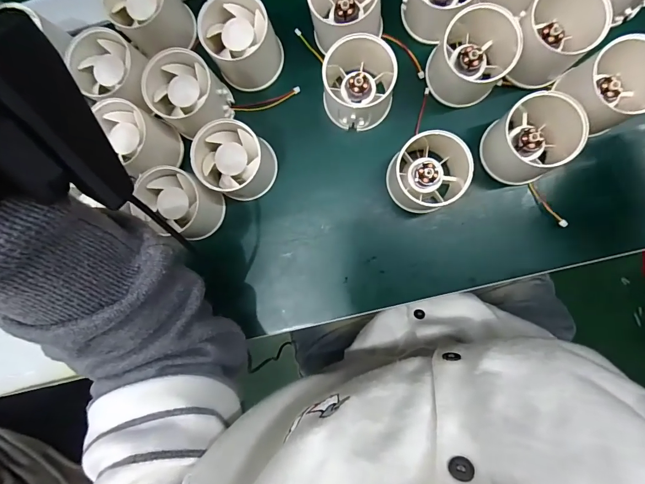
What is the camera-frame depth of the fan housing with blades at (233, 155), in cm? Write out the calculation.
Edges: (190, 160), (277, 160)
True size parallel to the image plane ~ 6.7 cm
Apparent size = 277 - 190 = 87 px
Focal length ~ 370 px
Depth = focal length * true size / apparent size = 370 * 6.7 / 87 = 28.5 cm
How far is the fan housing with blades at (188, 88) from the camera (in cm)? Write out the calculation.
Edges: (169, 48), (229, 118)
True size parallel to the image plane ~ 7.3 cm
Apparent size = sqrt((229 - 169)**2 + (118 - 48)**2) = 92 px
Depth = focal length * true size / apparent size = 370 * 7.3 / 92 = 29.4 cm
